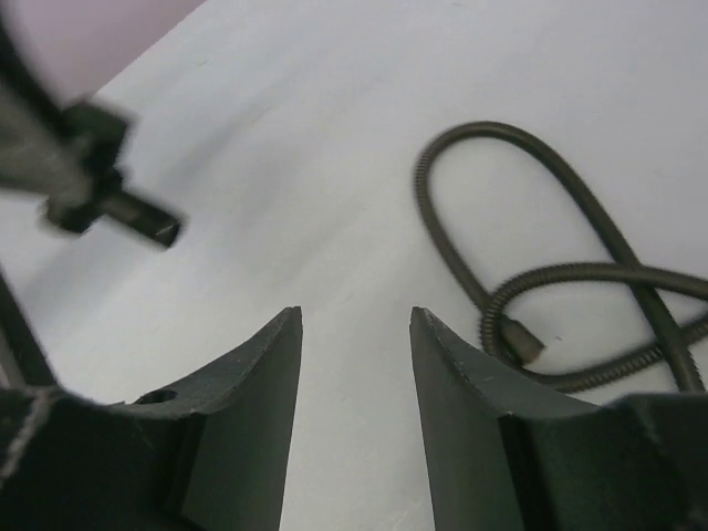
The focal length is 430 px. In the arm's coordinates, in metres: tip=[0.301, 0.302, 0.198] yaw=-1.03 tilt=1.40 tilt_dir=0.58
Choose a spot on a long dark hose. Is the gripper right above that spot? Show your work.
Long dark hose: pixel (507, 342)
Going straight down, the gripper lands at: (420, 414)
Offset right in the image: about 0.064 m
Offset up in the image: about 0.040 m
Image right, in the arm's axes = (cos(yaw), sin(yaw)) = (cos(-1.03), sin(-1.03)) = (0.515, -0.857)
Image up, in the arm's axes = (-sin(yaw), cos(yaw)) = (0.857, 0.515)
Move = offset right * image right + offset up * image up = 0.064 * (0.515, -0.857) + 0.040 * (0.857, 0.515) = (0.067, -0.034) m
Goal = tip + move = (0.301, 0.302) + (0.067, -0.034) = (0.368, 0.268) m
Distance to move = sqrt(0.067^2 + (-0.034)^2) = 0.075 m
Lined up (within 0.02 m)? 0.075 >= 0.02, so no
